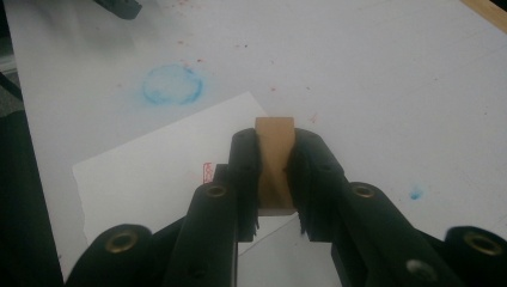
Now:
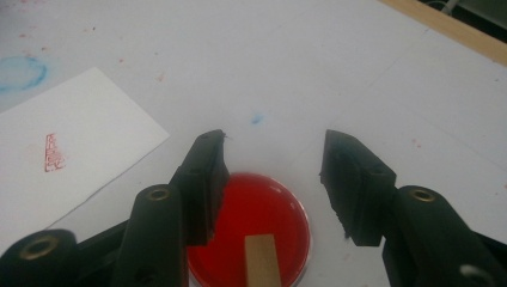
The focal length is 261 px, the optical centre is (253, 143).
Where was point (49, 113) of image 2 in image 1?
[206, 137]
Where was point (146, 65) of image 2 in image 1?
[298, 100]
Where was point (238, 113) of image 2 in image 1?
[396, 181]
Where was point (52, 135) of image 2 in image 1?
[208, 164]
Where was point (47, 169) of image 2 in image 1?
hidden
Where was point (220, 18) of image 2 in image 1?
[372, 57]
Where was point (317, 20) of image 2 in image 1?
[477, 79]
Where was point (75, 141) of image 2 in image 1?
hidden
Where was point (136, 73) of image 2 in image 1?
[289, 108]
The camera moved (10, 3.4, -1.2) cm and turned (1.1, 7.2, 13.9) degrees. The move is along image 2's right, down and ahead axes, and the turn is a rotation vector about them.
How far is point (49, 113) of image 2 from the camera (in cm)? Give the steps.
Same point in image 1: (206, 137)
Lens distortion: small
Corrected for the turn = (206, 137) rotated by (-1.1, -7.2, -13.9) degrees = (172, 158)
Shift in x = 172 - 49 = 123 px
Pixels from centre = 172 - 253 = -81 px
Depth = (focal length × move right - pixels from centre × move ahead) / shift = (261 × 10 - (-81) × (-1.2)) / 123 = (2610 - 97.2) / 123 = 2512.8 / 123 = 20.4 cm
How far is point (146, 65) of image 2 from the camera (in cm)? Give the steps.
Same point in image 1: (298, 100)
Lens distortion: small
Corrected for the turn = (298, 100) rotated by (-1.1, -7.2, -13.9) degrees = (254, 100)
Shift in x = 254 - 146 = 108 px
Pixels from centre = 254 - 253 = 1 px
Depth = (focal length × move right - pixels from centre × move ahead) / shift = (261 × 10 - 1 × (-1.2)) / 108 = (2610 - (-1.2)) / 108 = 2611.2 / 108 = 24.2 cm
